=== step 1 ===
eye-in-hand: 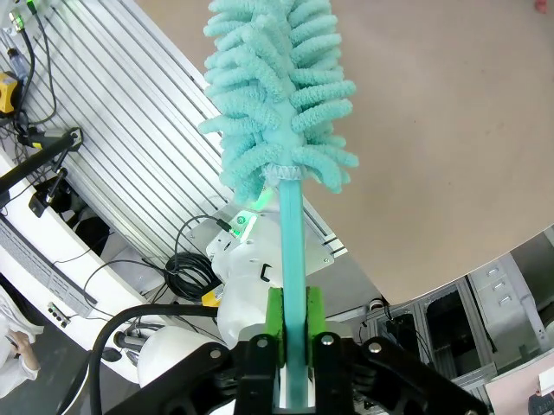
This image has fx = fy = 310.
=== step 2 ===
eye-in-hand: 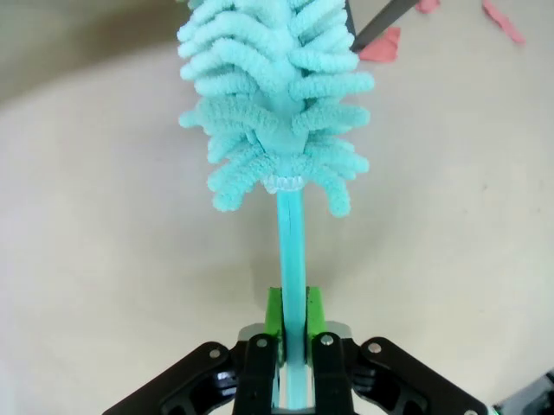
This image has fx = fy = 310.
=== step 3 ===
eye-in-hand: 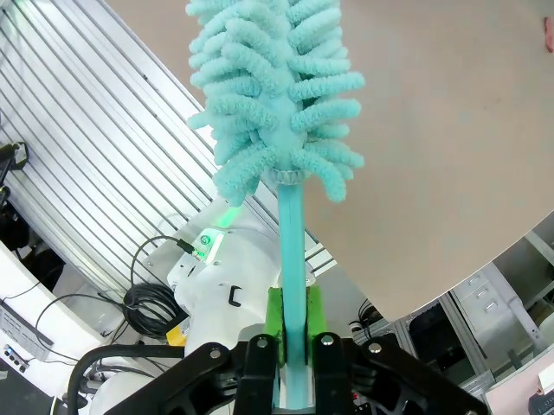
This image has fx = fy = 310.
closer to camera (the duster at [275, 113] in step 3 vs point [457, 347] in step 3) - the duster at [275, 113] in step 3
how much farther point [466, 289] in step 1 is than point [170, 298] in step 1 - 52 centimetres
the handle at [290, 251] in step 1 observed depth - 12 centimetres
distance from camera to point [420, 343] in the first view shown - 128 centimetres
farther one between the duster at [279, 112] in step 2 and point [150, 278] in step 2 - point [150, 278] in step 2
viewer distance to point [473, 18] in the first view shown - 26 centimetres
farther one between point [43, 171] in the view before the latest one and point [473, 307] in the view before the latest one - point [473, 307] in the view before the latest one
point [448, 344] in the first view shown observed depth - 123 centimetres
